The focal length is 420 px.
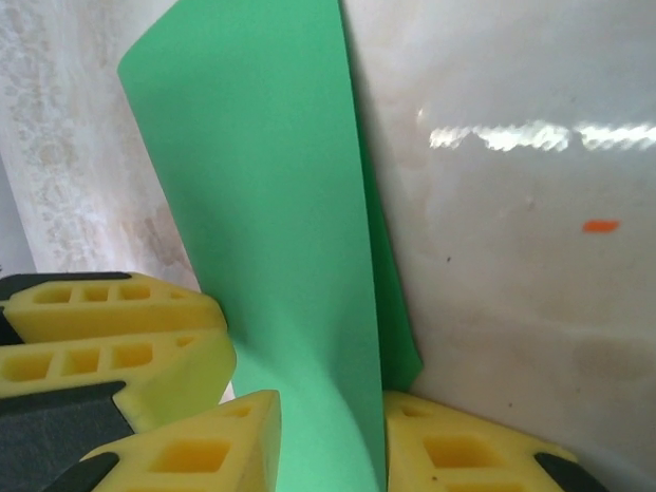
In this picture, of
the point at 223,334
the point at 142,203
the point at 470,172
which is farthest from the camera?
the point at 142,203

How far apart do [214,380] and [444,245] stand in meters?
0.08

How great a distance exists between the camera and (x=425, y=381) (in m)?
0.08

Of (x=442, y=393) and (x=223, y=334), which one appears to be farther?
(x=223, y=334)

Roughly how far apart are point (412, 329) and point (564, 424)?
29 millimetres

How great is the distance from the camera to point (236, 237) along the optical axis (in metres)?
0.12

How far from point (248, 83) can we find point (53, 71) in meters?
0.19

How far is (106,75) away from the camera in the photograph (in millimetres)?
170

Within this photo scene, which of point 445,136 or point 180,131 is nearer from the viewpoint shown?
point 445,136

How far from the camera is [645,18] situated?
0.05 m

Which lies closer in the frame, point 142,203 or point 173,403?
point 173,403

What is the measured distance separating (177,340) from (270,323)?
0.03 metres

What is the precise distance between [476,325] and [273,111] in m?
0.06

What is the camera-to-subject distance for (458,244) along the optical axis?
2.74 inches

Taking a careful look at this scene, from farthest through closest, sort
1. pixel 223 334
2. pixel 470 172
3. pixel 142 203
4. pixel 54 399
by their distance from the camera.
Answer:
pixel 142 203, pixel 223 334, pixel 54 399, pixel 470 172

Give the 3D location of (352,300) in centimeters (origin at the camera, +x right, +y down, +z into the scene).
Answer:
(0.5, 1.2, 9.1)

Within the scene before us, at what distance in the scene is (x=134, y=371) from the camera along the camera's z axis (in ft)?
0.34

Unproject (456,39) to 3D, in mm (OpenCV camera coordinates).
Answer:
(19, -30, 61)

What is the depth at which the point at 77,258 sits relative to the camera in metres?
0.32

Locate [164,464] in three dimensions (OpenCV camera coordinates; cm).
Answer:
(-2.6, 3.5, 6.6)

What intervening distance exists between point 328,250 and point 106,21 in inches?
5.33

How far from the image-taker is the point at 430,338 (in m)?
0.08

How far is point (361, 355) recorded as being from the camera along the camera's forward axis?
0.09m
